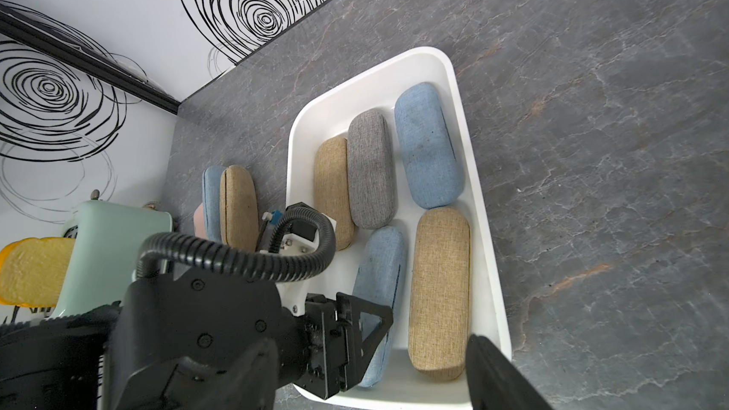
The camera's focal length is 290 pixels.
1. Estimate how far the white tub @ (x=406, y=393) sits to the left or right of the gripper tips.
0.032 meters to the right
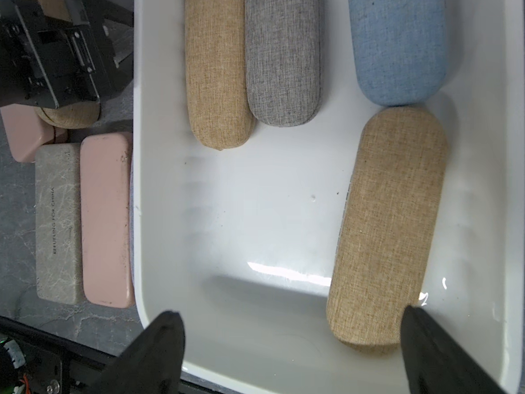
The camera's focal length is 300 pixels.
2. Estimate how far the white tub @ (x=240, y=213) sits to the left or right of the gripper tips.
0.050 meters to the left
